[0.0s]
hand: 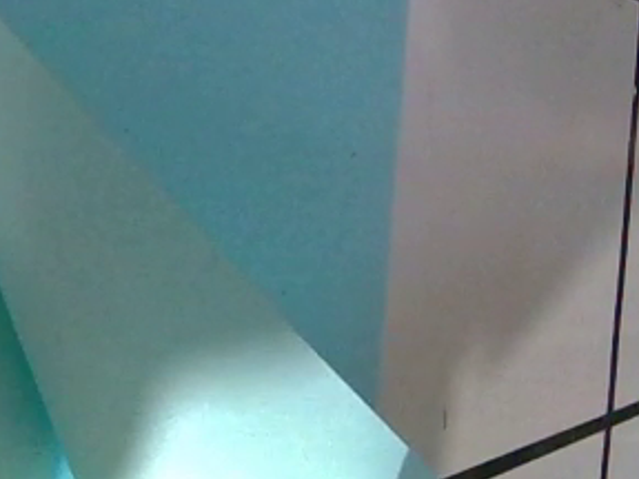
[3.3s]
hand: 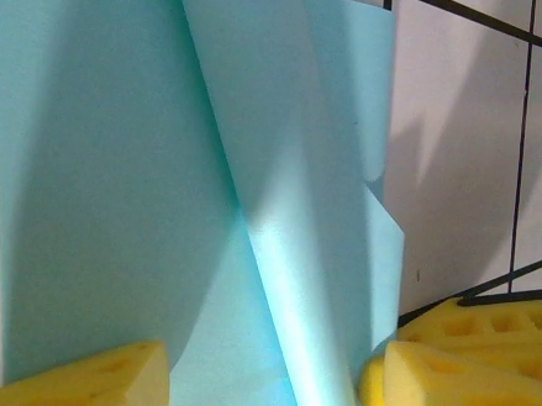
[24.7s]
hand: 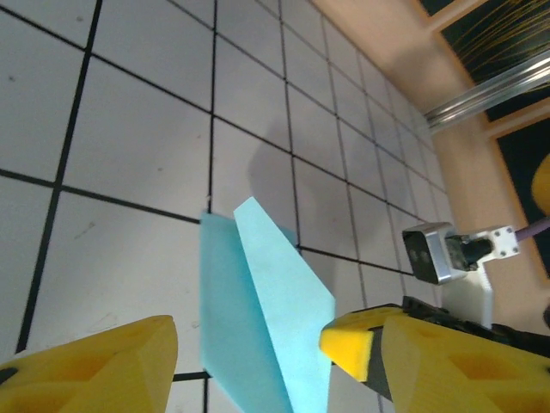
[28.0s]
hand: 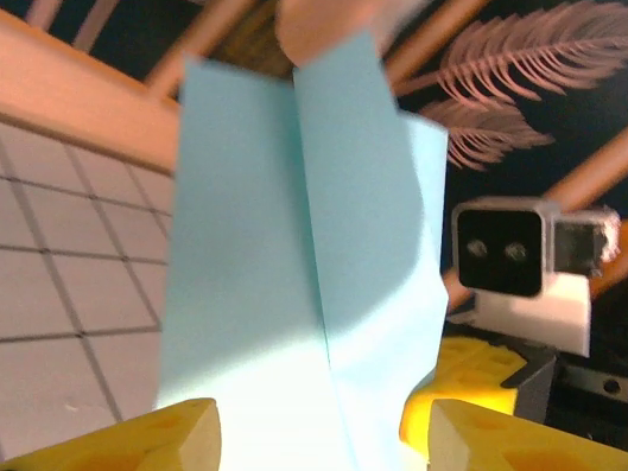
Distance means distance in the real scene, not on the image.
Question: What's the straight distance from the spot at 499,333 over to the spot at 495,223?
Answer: Straight line: 50 millimetres.

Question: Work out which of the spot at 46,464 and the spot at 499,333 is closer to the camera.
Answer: Looks like the spot at 46,464.

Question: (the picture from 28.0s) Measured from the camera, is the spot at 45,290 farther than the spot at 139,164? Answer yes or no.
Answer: no

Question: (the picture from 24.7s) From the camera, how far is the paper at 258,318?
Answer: Roughly 254 millimetres.

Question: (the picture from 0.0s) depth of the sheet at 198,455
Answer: Close to 92 millimetres.

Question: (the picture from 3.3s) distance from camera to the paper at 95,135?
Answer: The camera is 83 millimetres from the paper at 95,135.

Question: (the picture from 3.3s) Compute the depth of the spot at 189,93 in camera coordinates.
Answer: Looks like 94 millimetres.

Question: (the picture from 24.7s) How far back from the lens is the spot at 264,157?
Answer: Somewhere near 320 millimetres.

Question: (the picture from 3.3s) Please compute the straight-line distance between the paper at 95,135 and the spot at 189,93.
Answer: Just about 21 millimetres.

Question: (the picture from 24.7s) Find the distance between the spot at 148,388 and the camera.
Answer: Depth: 75 millimetres.

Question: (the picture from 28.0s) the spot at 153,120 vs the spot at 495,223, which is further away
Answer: The more distant is the spot at 153,120.

